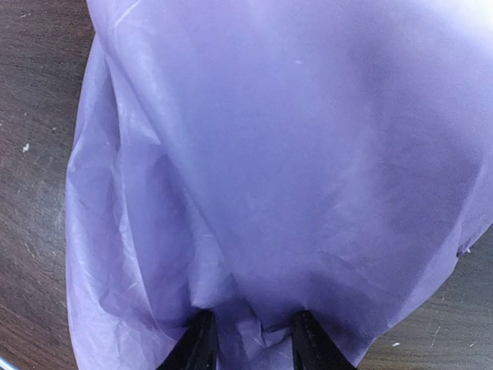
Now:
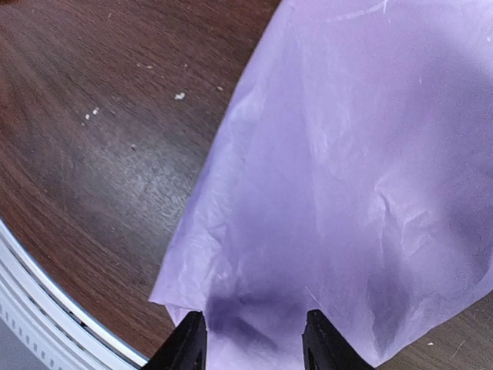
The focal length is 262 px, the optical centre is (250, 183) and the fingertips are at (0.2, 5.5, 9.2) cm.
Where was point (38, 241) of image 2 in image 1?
out of view
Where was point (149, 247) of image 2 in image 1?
[47, 307]
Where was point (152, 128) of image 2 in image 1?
[13, 187]
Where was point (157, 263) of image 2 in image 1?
[60, 322]
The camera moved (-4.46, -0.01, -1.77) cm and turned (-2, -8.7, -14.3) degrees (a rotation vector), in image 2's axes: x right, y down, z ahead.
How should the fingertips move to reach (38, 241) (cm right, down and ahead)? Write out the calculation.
Same point in image 1: out of view, so can't triangulate
Depth ≈ 13.8 cm
Right of the camera ≈ -14.9 cm
Down from the camera ≈ 4.1 cm
Offset = (right, down, depth) - fingertips = (-14.9, 4.1, 13.8) - (0.2, 5.5, 9.2) = (-15.1, -1.4, 4.6) cm
If I closed now, would that point be between the fingertips? no
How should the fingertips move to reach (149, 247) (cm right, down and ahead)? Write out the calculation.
Same point in image 1: (47, 307)
Lens distortion: too large to triangulate
Depth ≈ 12.7 cm
Right of the camera ≈ -5.3 cm
Down from the camera ≈ 3.4 cm
Offset = (right, down, depth) - fingertips = (-5.3, 3.4, 12.7) - (0.2, 5.5, 9.2) = (-5.5, -2.1, 3.5) cm
If I closed now, would that point be between the fingertips? no
